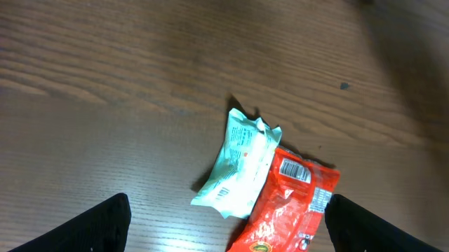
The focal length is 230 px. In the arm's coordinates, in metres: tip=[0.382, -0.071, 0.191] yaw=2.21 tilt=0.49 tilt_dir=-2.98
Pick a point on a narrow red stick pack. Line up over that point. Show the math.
Narrow red stick pack: pixel (279, 231)
Going straight down, the gripper lands at: (187, 148)
Offset right in the image ≈ 0.115 m
Offset up in the image ≈ -0.104 m
Image right, in the arm's axes = (cos(yaw), sin(yaw)) = (cos(2.21), sin(2.21)) = (-0.597, 0.803)
Image up, in the arm's axes = (-sin(yaw), cos(yaw)) = (-0.803, -0.597)
Move = offset right * image right + offset up * image up = 0.115 * (-0.597, 0.803) + (-0.104) * (-0.803, -0.597) = (0.015, 0.154) m
New position = tip + move = (0.382, -0.071) + (0.015, 0.154) = (0.397, 0.083) m
Distance to move = sqrt(0.015^2 + 0.154^2) = 0.155 m
Lined up before the move (within 0.02 m)? 0.155 >= 0.02, so no
